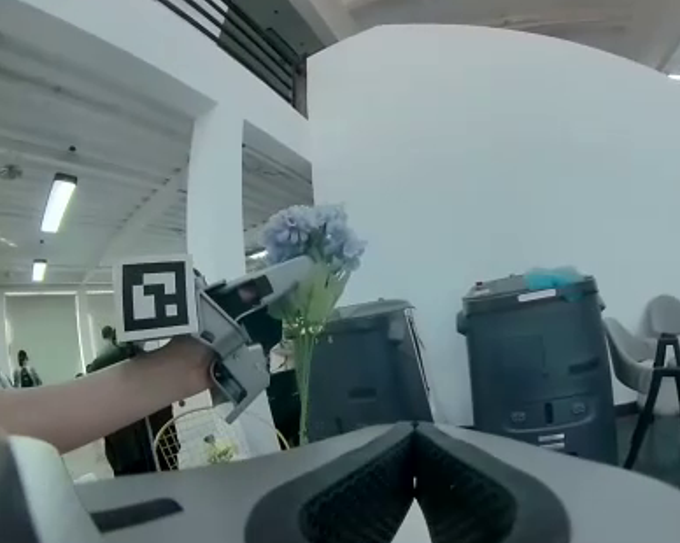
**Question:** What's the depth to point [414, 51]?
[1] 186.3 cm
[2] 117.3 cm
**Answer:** [1]

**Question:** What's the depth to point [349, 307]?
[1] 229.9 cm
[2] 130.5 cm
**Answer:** [2]

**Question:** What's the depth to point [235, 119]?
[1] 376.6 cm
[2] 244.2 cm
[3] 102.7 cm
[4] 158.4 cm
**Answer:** [4]

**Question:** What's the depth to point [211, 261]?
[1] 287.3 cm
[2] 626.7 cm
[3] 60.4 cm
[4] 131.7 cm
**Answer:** [4]

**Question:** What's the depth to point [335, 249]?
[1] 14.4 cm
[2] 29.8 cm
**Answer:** [2]

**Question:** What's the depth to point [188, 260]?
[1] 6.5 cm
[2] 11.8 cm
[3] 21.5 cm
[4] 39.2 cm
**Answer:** [3]

